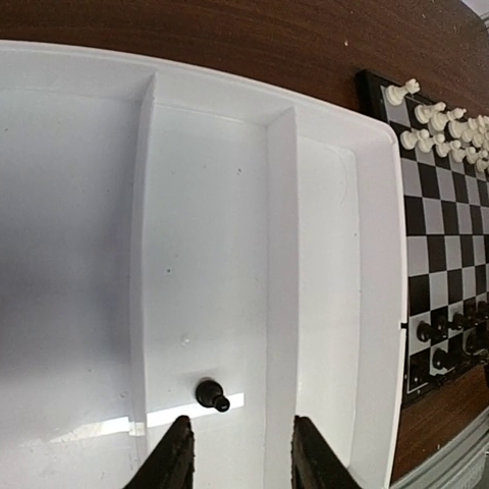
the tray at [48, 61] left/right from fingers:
Left by 9.1 cm
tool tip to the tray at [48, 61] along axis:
8.6 cm
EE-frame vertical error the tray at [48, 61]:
Up by 11.7 cm
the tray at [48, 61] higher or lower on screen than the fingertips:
Higher
